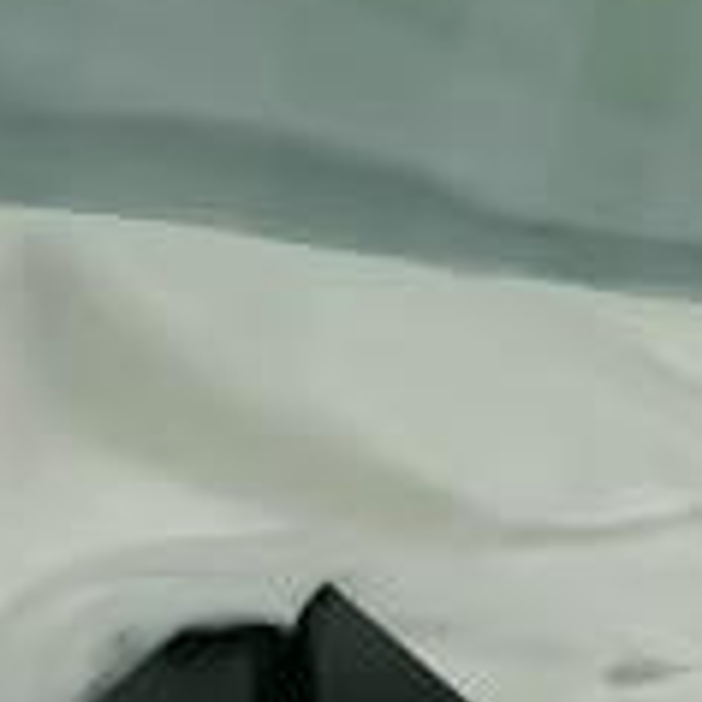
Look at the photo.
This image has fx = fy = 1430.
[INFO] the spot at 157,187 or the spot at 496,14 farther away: the spot at 496,14
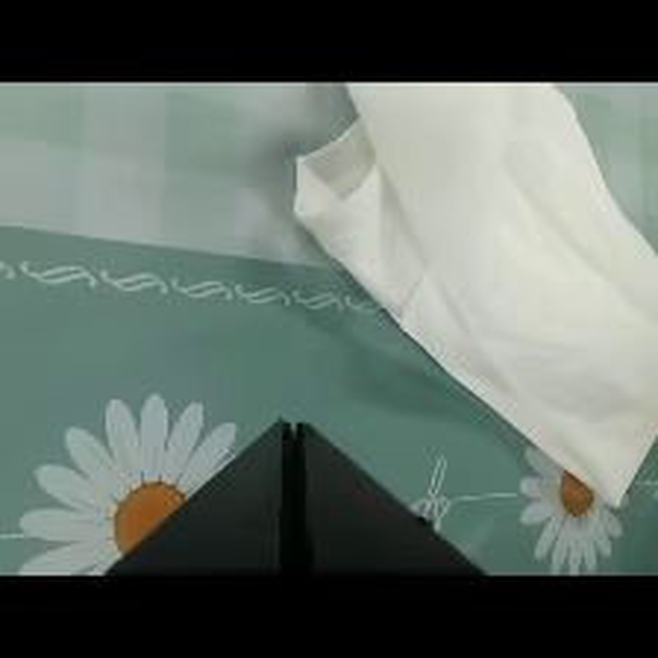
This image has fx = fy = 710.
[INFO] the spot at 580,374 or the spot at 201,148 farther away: the spot at 580,374
